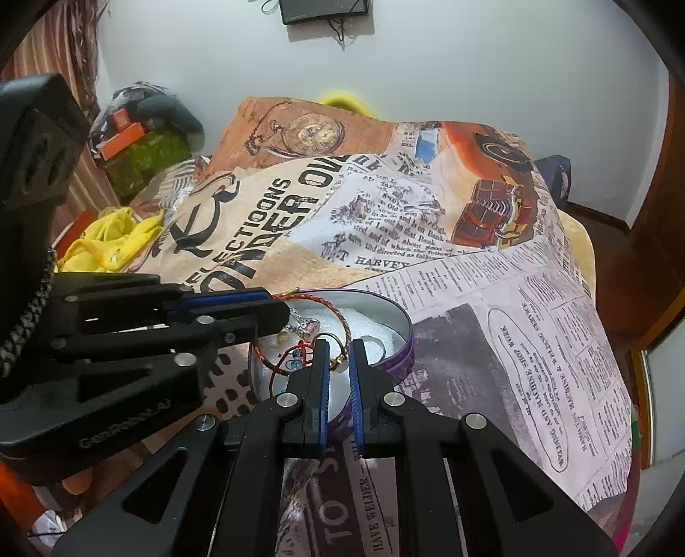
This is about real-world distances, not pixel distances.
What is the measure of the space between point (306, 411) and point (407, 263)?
17.5 cm

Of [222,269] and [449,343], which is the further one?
[222,269]

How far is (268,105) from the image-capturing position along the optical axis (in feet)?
1.72

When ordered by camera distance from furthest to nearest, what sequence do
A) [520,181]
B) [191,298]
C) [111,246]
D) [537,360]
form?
[111,246], [520,181], [537,360], [191,298]

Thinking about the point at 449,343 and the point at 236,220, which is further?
the point at 236,220

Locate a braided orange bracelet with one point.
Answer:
(338, 311)

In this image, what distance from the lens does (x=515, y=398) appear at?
0.13m

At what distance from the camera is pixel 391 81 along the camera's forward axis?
96.4 centimetres

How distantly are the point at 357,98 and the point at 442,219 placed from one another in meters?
1.17

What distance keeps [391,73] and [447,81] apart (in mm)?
272

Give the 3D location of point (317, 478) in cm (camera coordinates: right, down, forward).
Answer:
(-0.9, 10.6, 11.6)

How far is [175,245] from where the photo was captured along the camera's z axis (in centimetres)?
25.0

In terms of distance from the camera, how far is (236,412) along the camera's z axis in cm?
15.0

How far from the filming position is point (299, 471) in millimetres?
120

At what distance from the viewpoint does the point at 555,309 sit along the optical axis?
16.5cm

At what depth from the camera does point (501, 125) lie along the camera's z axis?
95.7cm

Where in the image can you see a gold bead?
(337, 361)

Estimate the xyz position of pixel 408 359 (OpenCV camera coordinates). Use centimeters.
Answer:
(4.3, 4.4, 14.4)

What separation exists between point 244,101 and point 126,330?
686 mm
